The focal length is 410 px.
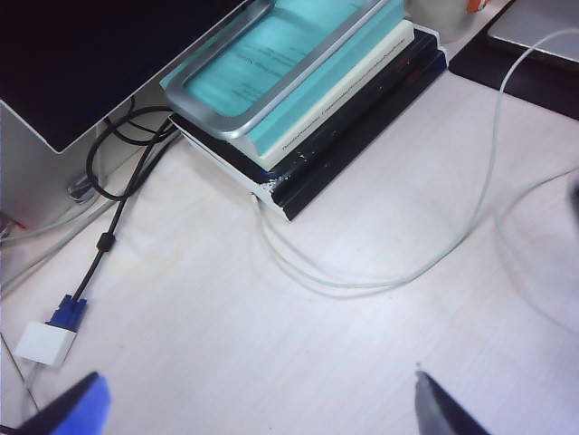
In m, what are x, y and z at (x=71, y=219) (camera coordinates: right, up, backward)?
(-0.306, -0.001, -0.560)

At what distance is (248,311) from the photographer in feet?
1.411

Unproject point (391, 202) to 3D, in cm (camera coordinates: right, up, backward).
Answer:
(10.4, 1.8, -45.5)

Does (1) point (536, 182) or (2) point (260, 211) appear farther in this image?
(2) point (260, 211)

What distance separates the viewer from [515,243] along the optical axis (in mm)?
396

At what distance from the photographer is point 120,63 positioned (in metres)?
0.348

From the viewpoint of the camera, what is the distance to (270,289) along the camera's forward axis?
1.430ft

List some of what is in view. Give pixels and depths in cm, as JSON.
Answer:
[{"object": "monitor stand", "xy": [270, 63], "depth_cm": 47.5}]

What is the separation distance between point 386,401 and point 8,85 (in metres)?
0.386

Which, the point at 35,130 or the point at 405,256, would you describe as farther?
the point at 405,256

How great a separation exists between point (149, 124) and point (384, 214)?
35.0 centimetres

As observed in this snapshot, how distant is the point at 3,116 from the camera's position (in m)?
0.458

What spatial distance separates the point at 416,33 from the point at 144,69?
1.100 feet

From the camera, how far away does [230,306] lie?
17.23 inches

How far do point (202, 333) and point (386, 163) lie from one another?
281 millimetres

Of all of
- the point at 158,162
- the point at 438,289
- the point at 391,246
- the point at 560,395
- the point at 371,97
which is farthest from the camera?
the point at 158,162

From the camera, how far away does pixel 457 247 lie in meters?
0.408

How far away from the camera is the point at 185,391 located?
0.403 m
